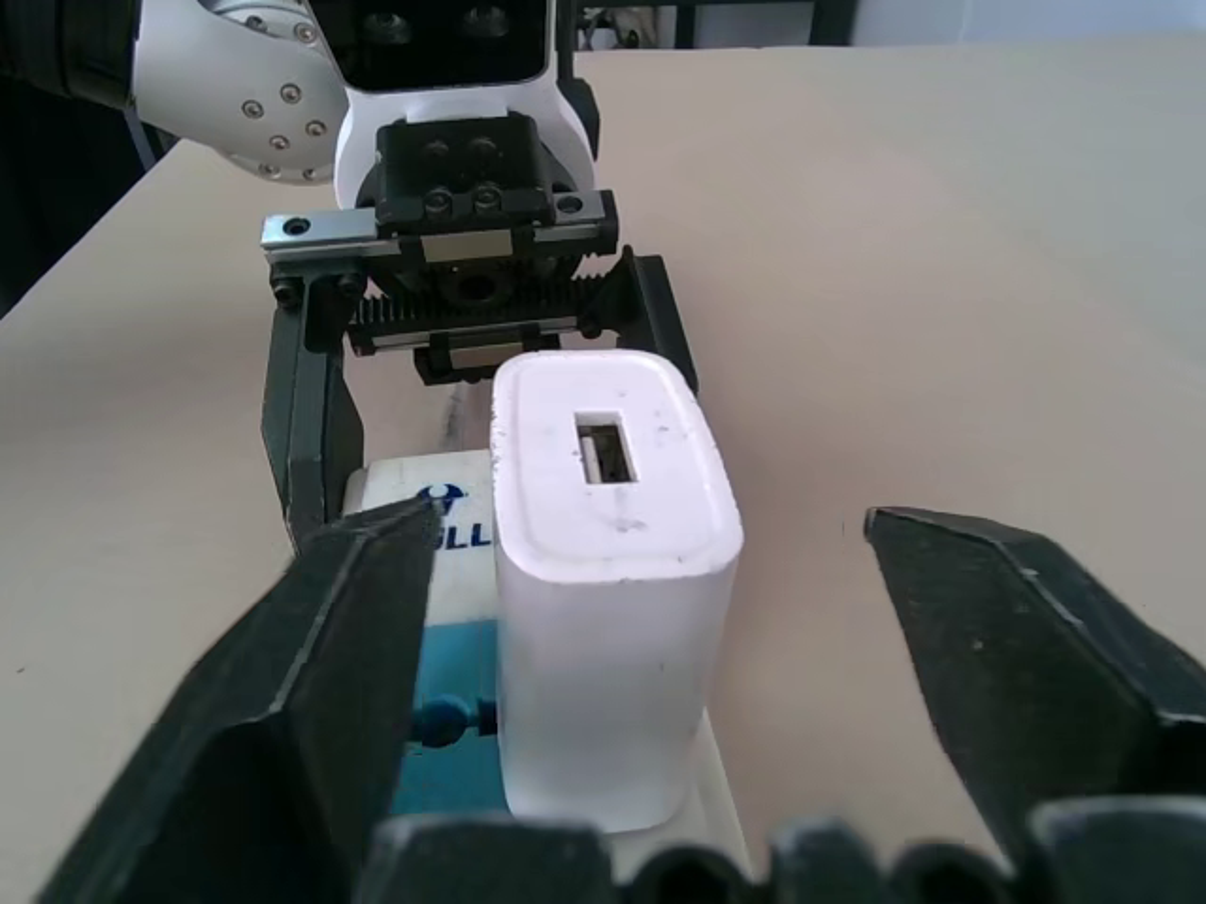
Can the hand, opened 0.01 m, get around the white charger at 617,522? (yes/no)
No.

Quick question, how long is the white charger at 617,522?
6.9 cm.

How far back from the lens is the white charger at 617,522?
8.5 cm.

